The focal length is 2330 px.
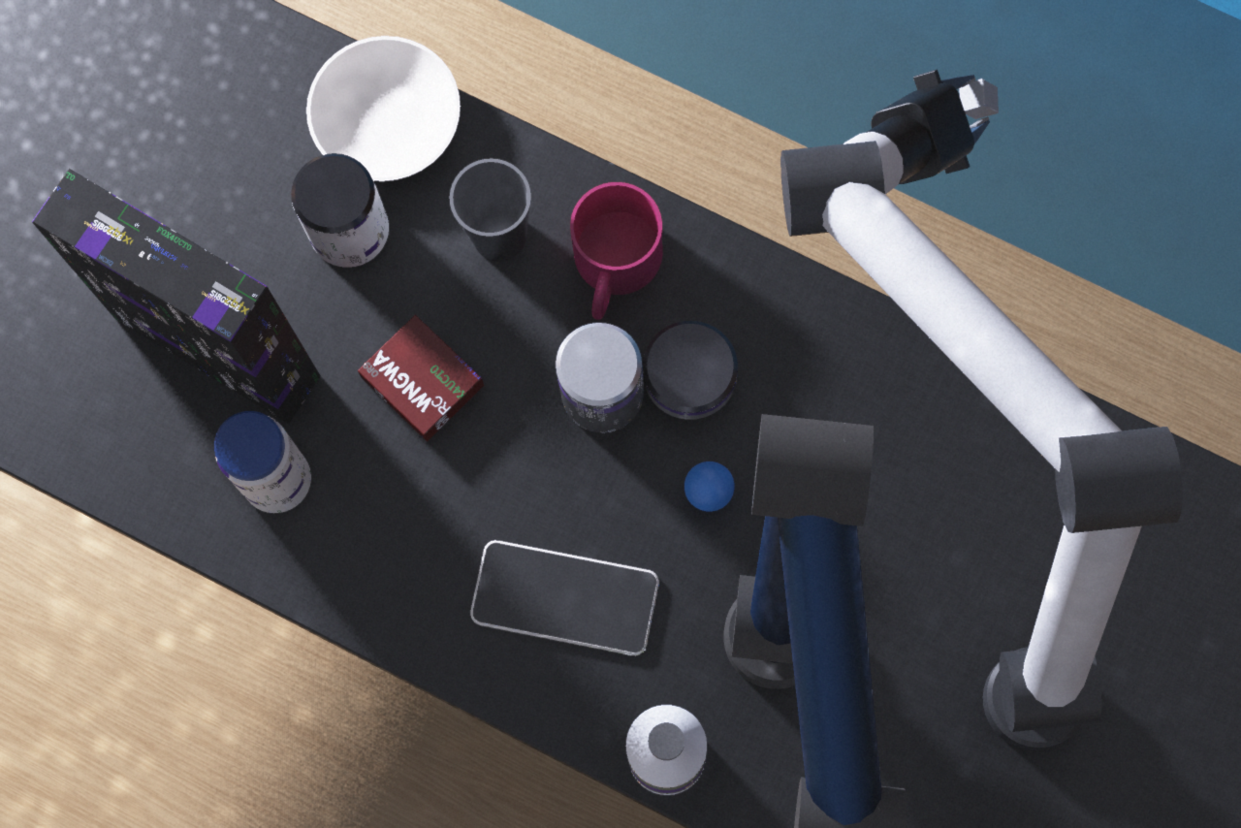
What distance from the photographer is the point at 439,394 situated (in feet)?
6.848

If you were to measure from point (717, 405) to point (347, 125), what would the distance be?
0.439 meters

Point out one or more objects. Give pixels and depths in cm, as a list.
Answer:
- box (421, 377): 209.1 cm

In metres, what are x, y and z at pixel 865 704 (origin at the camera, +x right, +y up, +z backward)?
(0.170, -0.202, -1.625)

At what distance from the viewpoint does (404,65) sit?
2.178 meters

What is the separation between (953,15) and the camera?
2.279 meters

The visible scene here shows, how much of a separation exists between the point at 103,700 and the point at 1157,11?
140.7cm

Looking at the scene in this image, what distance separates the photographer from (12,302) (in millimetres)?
2146

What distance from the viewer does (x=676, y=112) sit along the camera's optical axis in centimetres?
282.5

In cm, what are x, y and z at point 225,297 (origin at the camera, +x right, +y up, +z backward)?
(-31.2, 9.2, -184.3)

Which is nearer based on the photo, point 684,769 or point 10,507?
point 684,769

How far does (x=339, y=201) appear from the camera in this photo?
204.5 cm

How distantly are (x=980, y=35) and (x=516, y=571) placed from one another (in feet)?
2.338

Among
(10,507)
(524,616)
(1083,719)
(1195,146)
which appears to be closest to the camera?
(1083,719)

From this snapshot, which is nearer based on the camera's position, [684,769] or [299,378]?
[684,769]

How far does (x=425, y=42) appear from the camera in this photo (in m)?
2.854

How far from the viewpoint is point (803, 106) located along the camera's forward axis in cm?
269.3

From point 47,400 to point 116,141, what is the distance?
10.03 inches
